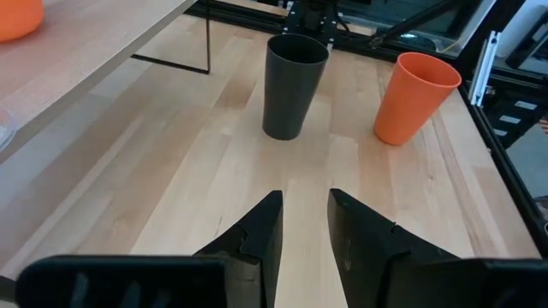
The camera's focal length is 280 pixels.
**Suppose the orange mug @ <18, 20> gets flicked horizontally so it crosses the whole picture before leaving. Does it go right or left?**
Right

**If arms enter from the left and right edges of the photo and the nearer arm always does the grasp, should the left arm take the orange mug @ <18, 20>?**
Yes

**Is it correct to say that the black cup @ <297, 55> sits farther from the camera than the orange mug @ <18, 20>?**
Yes

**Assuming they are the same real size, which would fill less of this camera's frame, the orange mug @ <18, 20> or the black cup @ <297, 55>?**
The black cup

